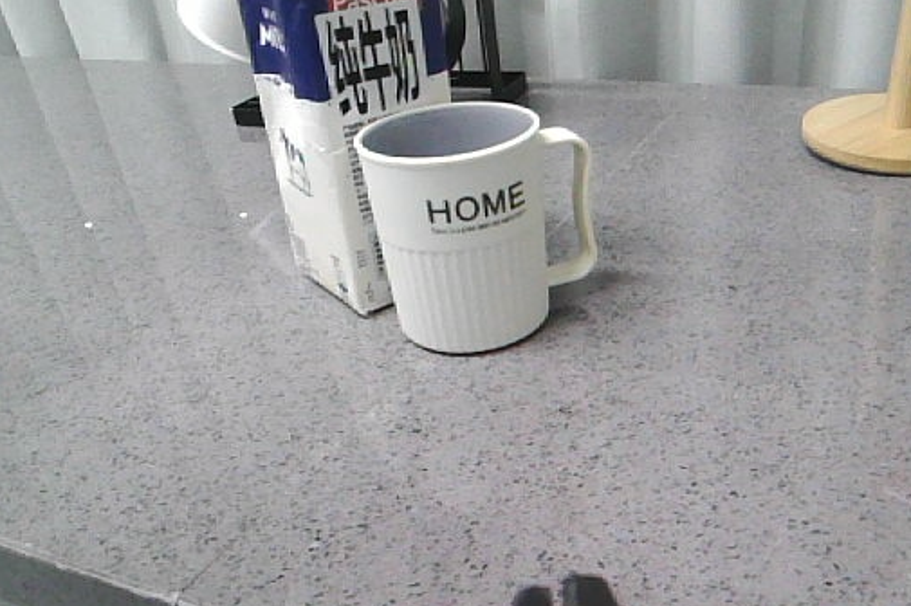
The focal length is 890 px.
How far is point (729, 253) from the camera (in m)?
0.493
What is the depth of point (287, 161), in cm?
44.8
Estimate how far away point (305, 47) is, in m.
0.388
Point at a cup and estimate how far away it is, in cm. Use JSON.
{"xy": [453, 172], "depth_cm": 36.5}
